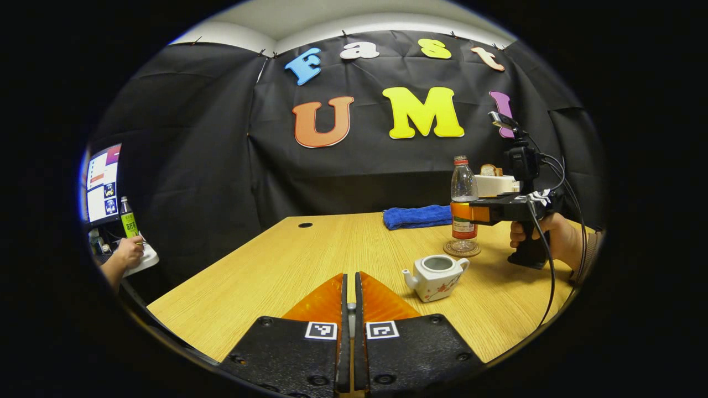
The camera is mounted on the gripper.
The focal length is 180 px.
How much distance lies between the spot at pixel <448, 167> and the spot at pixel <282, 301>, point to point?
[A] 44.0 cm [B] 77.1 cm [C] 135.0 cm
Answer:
B
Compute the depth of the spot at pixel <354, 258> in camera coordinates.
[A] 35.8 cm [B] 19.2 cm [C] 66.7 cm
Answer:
A
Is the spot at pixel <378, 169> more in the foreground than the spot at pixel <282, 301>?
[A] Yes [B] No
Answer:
B
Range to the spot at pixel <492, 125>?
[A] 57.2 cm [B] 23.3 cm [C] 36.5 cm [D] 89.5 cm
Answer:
A
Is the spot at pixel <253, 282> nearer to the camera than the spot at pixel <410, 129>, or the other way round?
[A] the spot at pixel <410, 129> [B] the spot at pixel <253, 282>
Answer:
B
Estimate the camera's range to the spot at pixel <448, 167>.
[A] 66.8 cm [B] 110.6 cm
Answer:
A
